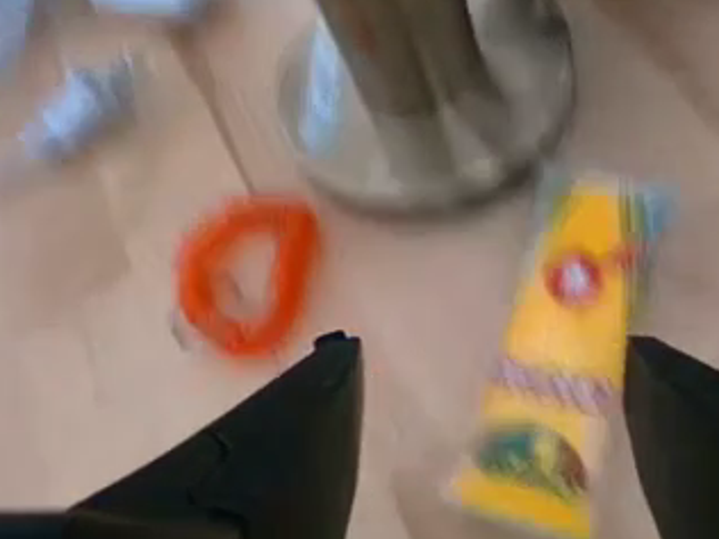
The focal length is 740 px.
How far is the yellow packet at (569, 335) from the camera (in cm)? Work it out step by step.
Real size ≈ 9.4 cm
Endpoints: (516, 525), (615, 177)
Apparent size = √((615 - 516)² + (525 - 177)²) = 362 px
Distance = focal length · real size / apparent size = 740 · 9.4 / 362 = 19.2 cm
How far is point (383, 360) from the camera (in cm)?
21.1
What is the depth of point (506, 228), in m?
0.221
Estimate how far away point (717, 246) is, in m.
0.204
